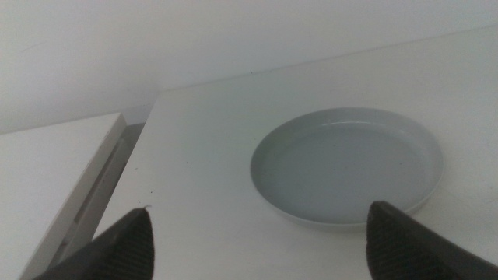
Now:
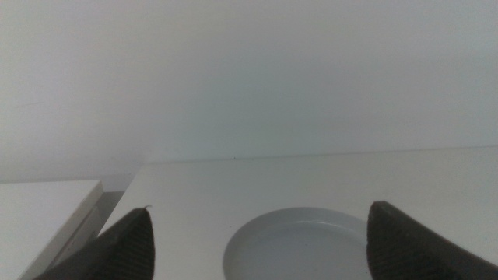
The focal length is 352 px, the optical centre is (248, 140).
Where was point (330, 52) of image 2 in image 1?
out of view
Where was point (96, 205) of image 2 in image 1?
[120, 138]
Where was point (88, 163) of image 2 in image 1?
[105, 99]
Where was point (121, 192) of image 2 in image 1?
[144, 123]
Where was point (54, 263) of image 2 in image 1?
[89, 195]
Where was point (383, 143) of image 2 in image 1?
[413, 30]
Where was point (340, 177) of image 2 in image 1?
[367, 74]
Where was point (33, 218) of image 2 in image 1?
[61, 157]
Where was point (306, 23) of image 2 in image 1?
out of view
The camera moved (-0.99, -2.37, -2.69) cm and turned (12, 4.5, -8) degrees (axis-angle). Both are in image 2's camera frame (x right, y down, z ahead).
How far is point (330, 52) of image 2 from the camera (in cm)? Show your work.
In image 1: out of view, so can't triangulate
Estimated depth ≈ 58.6 cm
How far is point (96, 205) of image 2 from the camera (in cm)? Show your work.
In image 1: (120, 138)
Lens distortion: small
With the camera's turn undone = (120, 138) rotated by (-12, -4.5, 8) degrees = (82, 193)
Disparity in x = 82 − 96 = -14 px
Pixels from centre = 82 − 248 = -166 px
Depth = (focal length × move right − pixels from centre × move ahead) / disparity = (352 × (-0.99) − (-166) × (-2.69)) / (-14) = (-348.48 − 446.54) / (-14) = -795.02 / (-14) = 56.8 cm
